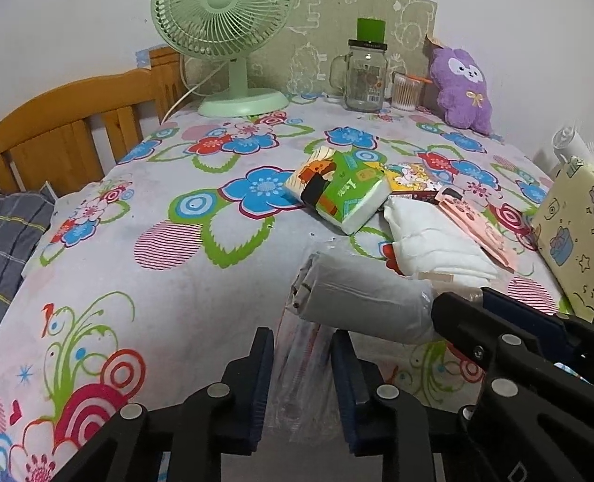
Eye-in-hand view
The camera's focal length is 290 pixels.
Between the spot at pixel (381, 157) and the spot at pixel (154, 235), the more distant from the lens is the spot at pixel (381, 157).
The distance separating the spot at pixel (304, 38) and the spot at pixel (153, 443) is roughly 0.67 m.
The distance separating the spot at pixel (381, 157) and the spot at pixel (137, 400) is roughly 0.33 m.
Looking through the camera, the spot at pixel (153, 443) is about 0.06 m away.
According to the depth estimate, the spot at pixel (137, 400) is 0.11 m from the camera.
